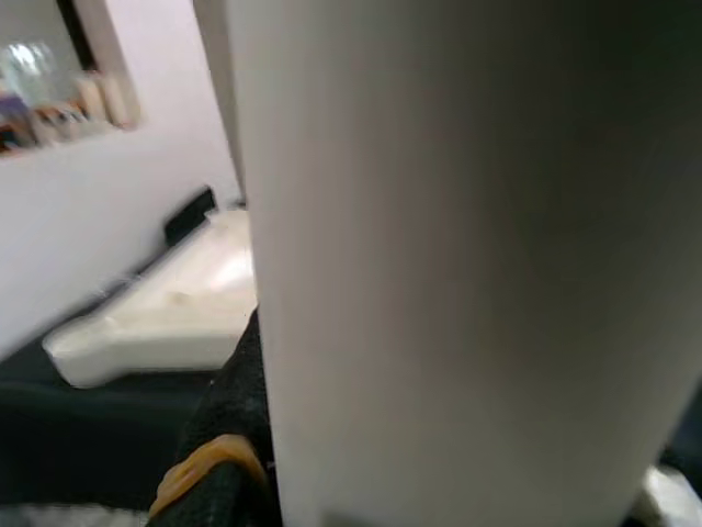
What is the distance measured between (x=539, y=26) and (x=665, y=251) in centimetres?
2.9

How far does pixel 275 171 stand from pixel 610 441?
5.8 cm

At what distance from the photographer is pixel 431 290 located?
54 mm

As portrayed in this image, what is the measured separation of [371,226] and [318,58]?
0.77 inches

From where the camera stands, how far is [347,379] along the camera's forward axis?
0.061 m

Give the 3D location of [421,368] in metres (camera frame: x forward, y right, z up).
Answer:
(0.059, 0.009, -0.014)

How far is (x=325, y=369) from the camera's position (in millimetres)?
62

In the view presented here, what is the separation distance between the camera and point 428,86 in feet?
0.152

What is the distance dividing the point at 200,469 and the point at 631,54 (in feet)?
0.234

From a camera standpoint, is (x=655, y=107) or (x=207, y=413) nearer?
(x=655, y=107)

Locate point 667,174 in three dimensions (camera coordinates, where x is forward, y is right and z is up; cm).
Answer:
(4.9, 3.4, 0.9)

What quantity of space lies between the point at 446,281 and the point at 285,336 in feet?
0.081

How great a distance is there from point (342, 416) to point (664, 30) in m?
0.058

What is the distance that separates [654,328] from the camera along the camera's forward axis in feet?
0.179

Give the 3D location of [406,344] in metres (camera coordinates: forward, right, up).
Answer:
(0.058, 0.007, -0.011)

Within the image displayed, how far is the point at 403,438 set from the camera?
0.209ft

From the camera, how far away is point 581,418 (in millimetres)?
60

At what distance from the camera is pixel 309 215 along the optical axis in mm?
54

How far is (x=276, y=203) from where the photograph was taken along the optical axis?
5.7 cm
